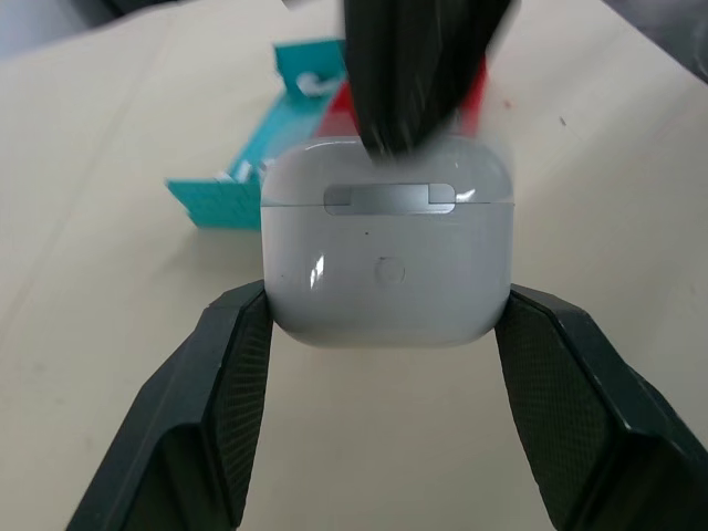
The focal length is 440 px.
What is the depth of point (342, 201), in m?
0.085
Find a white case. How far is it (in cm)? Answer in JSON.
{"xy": [386, 249], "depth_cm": 8.6}
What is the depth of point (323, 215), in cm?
8.6
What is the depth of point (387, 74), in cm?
7.3
